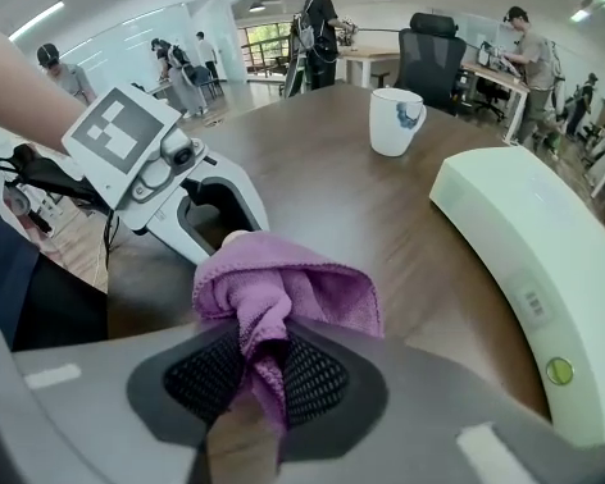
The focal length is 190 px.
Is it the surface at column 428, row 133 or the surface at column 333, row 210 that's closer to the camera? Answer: The surface at column 333, row 210.
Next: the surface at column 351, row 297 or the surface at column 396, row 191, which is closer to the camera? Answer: The surface at column 351, row 297.
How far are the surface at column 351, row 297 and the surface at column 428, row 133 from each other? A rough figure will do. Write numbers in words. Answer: Four hundred eleven millimetres.
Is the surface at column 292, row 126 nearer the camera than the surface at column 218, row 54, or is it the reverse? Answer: The surface at column 292, row 126.
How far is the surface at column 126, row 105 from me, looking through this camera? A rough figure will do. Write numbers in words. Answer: Eighty-three millimetres.
